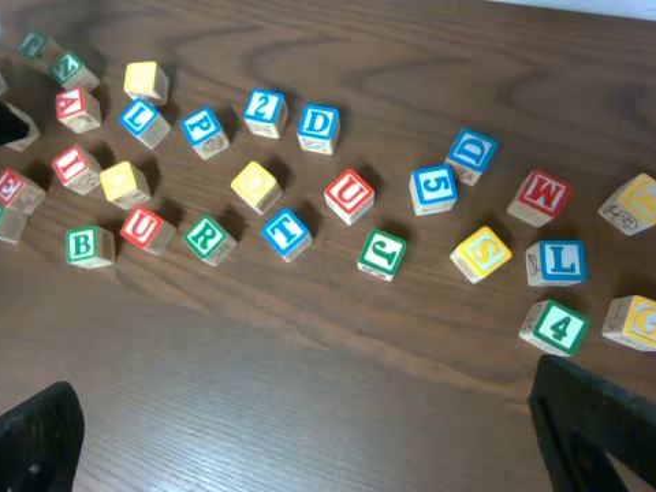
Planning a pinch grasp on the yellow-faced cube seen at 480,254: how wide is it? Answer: 0.035 m
